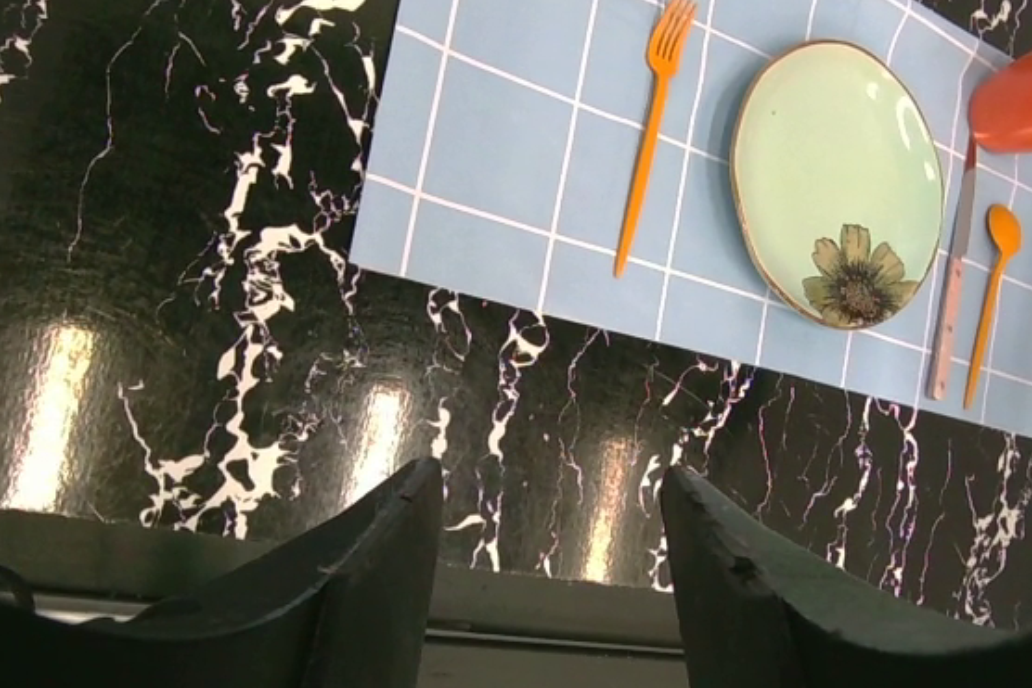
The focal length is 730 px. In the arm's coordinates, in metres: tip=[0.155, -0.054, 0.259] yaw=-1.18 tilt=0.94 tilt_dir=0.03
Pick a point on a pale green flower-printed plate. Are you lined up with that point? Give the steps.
Pale green flower-printed plate: at (834, 164)
Going straight down, the gripper lands at: (344, 421)
Offset right in the image ≈ 0.332 m
Offset up in the image ≈ 0.181 m
Image right, in the arm's axes = (cos(yaw), sin(yaw)) = (cos(-1.18), sin(-1.18)) = (0.381, -0.925)
Image up, in the arm's axes = (-sin(yaw), cos(yaw)) = (0.925, 0.381)
Move = offset right × image right + offset up × image up = 0.332 × (0.381, -0.925) + 0.181 × (0.925, 0.381) = (0.294, -0.238) m
New position = tip + move = (0.155, -0.054) + (0.294, -0.238) = (0.449, -0.292) m
Length of the move = √(0.294² + (-0.238)²) = 0.378 m
Lined up (within 0.02 m)? 0.378 ≥ 0.02, so no
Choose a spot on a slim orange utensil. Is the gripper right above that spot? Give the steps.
Slim orange utensil: at (669, 34)
Going straight down, the gripper lands at: (344, 421)
Offset right in the image ≈ 0.194 m
Offset up in the image ≈ 0.245 m
Image right, in the arm's axes = (cos(yaw), sin(yaw)) = (cos(-1.18), sin(-1.18)) = (0.381, -0.925)
Image up, in the arm's axes = (-sin(yaw), cos(yaw)) = (0.925, 0.381)
Move = offset right × image right + offset up × image up = 0.194 × (0.381, -0.925) + 0.245 × (0.925, 0.381) = (0.301, -0.086) m
New position = tip + move = (0.155, -0.054) + (0.301, -0.086) = (0.456, -0.140) m
Length of the move = √(0.301² + (-0.086)²) = 0.313 m
Lined up (within 0.02 m)? 0.313 ≥ 0.02, so no
